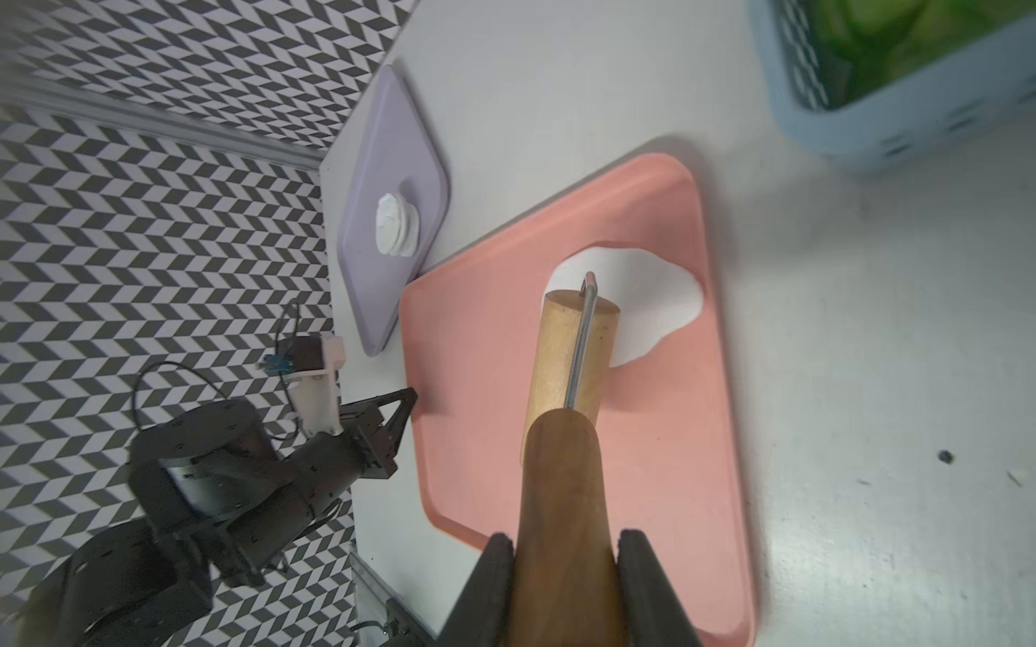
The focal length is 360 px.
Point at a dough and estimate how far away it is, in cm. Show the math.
Pixel: (645, 302)
Edge pixels: (588, 248), (666, 336)
Size in pixels = sqrt((666 - 588)^2 + (336 - 248)^2) = 118 px
Actual size: about 7.7 cm
Depth = focal length * actual size / size in pixels = 360 * 7.7 / 118 = 23.5 cm
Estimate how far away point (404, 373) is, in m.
0.49
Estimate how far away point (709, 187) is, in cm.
19.7
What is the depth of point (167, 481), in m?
0.24
